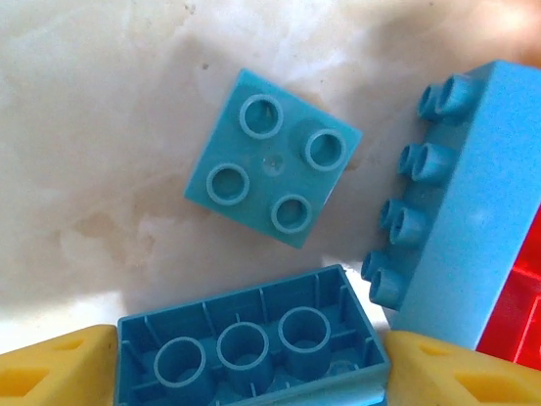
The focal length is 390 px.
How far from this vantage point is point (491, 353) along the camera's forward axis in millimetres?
115

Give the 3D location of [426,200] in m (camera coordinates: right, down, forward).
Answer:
(0.038, -0.001, 0.095)

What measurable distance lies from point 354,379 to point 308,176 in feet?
0.153

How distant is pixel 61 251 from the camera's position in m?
0.103

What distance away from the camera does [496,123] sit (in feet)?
0.277

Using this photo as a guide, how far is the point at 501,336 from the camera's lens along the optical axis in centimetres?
11.3

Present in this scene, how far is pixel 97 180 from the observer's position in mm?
100

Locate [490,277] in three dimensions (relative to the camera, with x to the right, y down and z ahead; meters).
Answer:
(0.051, 0.017, 0.091)

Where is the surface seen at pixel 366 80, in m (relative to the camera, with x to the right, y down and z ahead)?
(0.026, -0.033, 0.107)

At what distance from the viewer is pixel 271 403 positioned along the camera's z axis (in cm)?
8.5

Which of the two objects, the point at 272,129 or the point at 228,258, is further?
the point at 228,258

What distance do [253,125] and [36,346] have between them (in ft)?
0.213

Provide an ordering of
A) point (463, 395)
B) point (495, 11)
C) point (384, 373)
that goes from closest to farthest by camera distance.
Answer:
point (463, 395) → point (384, 373) → point (495, 11)

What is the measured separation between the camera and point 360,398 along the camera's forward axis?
0.088 metres

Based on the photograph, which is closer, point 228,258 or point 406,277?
point 406,277

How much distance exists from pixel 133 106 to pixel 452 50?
3.47 inches

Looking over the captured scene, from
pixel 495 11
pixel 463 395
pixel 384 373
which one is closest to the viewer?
pixel 463 395

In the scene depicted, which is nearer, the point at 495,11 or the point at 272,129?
the point at 272,129

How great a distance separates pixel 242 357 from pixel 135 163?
0.058 meters

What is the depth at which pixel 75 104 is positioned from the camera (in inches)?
3.73

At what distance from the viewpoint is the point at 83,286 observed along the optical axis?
106mm

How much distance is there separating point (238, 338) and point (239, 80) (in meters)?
0.061

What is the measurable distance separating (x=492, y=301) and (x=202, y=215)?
7.6 centimetres
